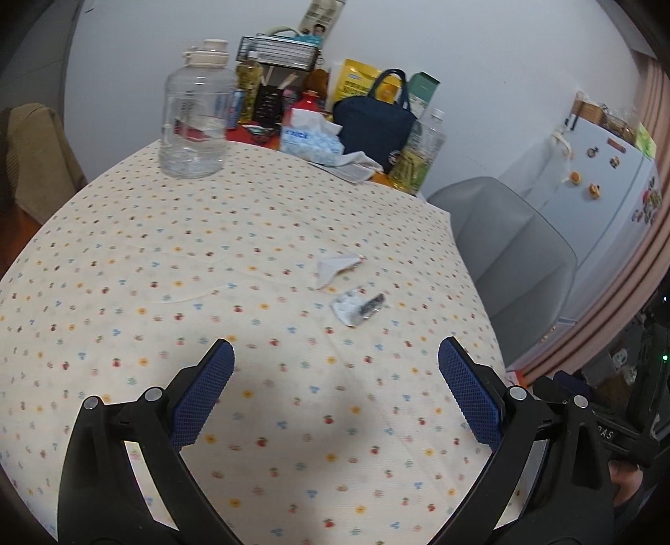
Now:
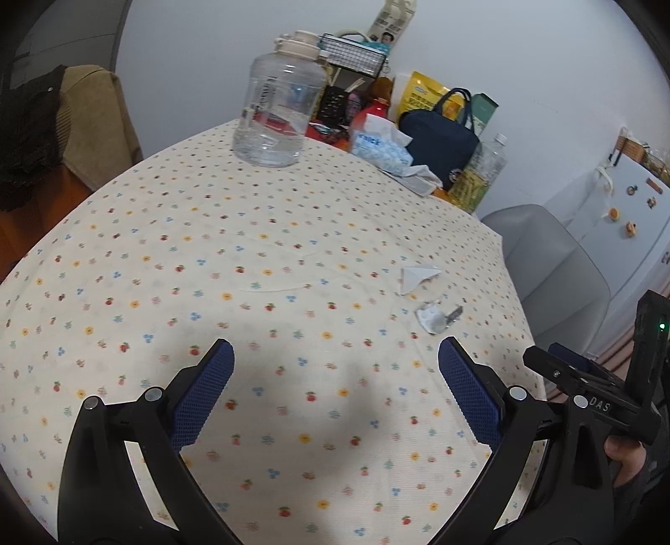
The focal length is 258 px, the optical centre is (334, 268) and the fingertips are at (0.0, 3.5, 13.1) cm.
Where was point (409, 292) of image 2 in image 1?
[325, 285]
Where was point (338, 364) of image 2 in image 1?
[242, 366]
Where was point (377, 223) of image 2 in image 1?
[297, 218]
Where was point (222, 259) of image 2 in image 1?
[140, 277]
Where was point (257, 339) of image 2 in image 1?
[167, 348]
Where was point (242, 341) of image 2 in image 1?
[154, 350]
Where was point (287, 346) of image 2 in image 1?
[193, 352]
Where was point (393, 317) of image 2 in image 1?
[304, 313]
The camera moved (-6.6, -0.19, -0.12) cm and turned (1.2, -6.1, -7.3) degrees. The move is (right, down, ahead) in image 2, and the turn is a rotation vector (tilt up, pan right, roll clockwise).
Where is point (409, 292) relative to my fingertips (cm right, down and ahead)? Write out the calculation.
In image 1: (325, 285)
Lens distortion: small
Corrected for the turn = (325, 285) rotated by (-1.2, 6.1, 7.3) degrees = (350, 291)
Shift in x = 350 - 409 = -59 px
Pixels from centre = 350 - 334 = 16 px
Depth = (focal length * move right - pixels from centre * move ahead) / shift = (258 * (-6.6) - 16 * (-0.12)) / (-59) = (-1702.8 - (-1.92)) / (-59) = -1700.88 / (-59) = 28.8 cm
Right of the camera: about 8.6 cm
Down from the camera: about 2.8 cm
Offset = (right, down, depth) - fingertips = (8.6, 2.8, 28.8) - (0.0, 3.5, 13.1) = (8.6, -0.7, 15.7) cm
Would closing now pinch that exact spot? no
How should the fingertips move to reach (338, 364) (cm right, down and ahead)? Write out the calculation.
In image 1: (242, 366)
Lens distortion: too large to triangulate
Estimated depth: about 19.2 cm
Right of the camera: about 0.3 cm
Down from the camera: about 7.5 cm
Offset = (right, down, depth) - fingertips = (0.3, 7.5, 19.2) - (0.0, 3.5, 13.1) = (0.3, 4.0, 6.1) cm
Would closing now pinch that exact spot? no
